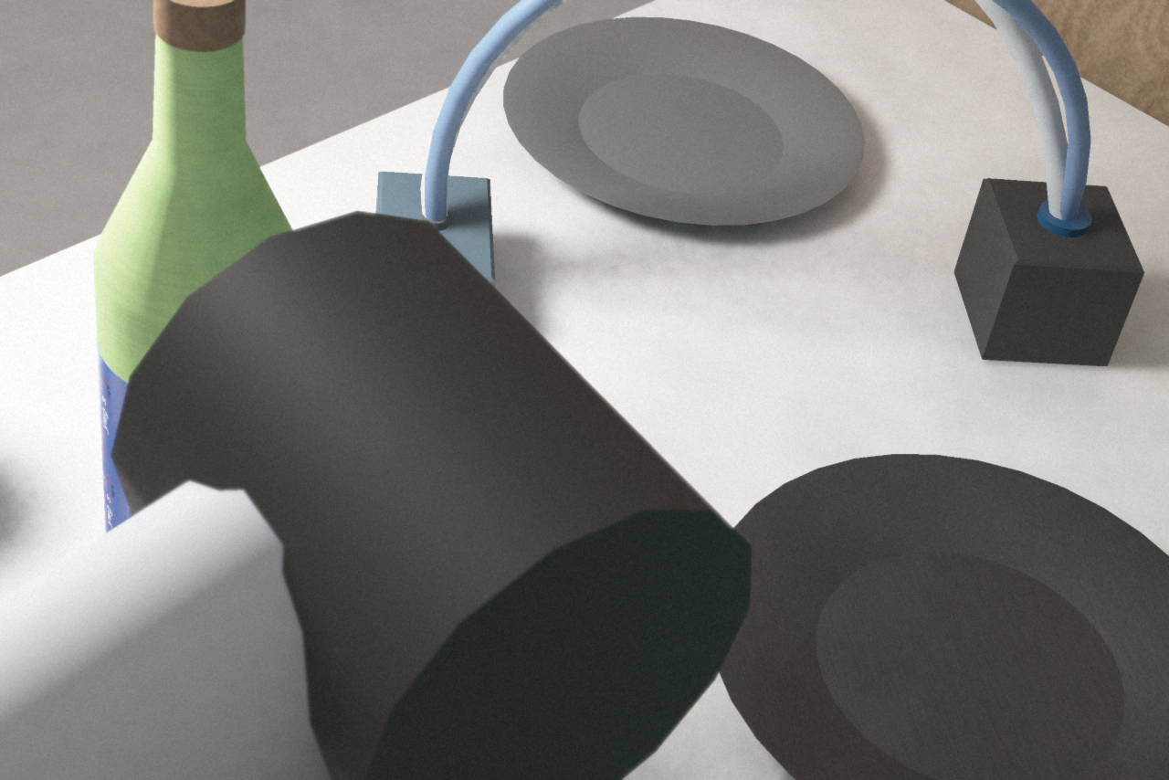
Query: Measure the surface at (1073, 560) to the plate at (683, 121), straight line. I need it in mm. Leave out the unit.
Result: 379
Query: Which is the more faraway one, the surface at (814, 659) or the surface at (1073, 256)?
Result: surface at (1073, 256)
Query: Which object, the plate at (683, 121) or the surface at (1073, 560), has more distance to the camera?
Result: plate at (683, 121)
